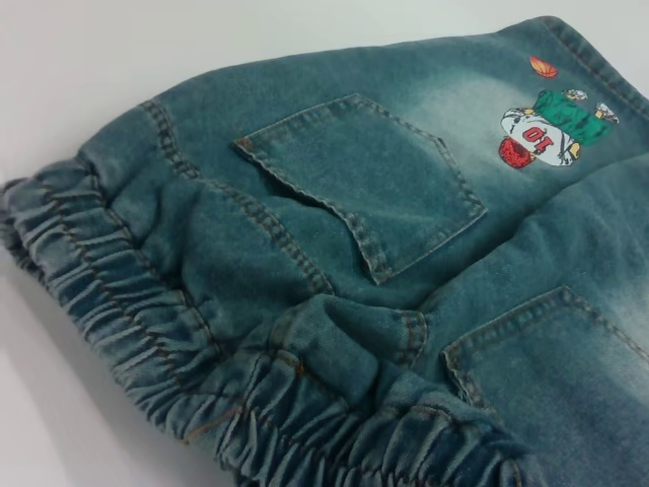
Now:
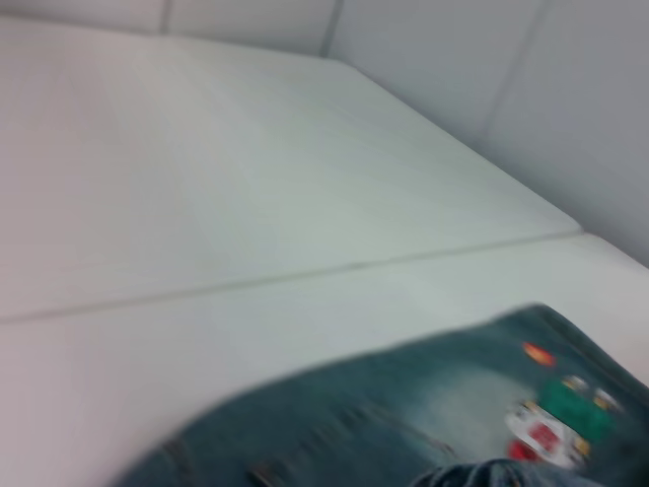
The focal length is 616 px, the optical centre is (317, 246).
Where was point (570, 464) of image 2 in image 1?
[560, 163]
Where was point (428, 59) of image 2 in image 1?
out of view
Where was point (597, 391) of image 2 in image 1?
[598, 103]
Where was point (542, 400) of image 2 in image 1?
[539, 107]
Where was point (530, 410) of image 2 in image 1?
[526, 115]
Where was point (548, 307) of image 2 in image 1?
[559, 20]
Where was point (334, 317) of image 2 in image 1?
[326, 14]
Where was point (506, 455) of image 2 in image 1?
[496, 151]
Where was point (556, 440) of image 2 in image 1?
[548, 142]
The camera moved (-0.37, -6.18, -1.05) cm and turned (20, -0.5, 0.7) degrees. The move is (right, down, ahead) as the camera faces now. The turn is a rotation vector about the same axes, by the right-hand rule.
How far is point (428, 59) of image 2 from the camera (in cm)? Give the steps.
Match in image 1: out of view, so can't triangulate
Depth by eye: about 109.9 cm
